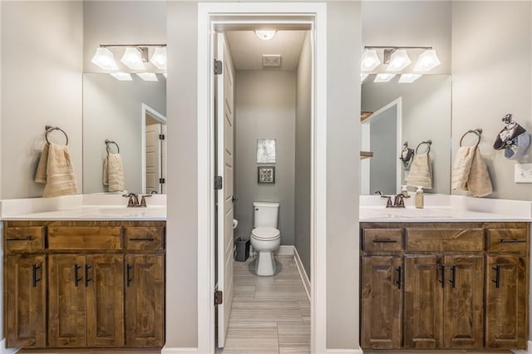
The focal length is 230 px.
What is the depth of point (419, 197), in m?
2.000
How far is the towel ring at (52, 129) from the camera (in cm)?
171.9
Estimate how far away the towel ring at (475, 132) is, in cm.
182.0
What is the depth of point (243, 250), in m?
3.048
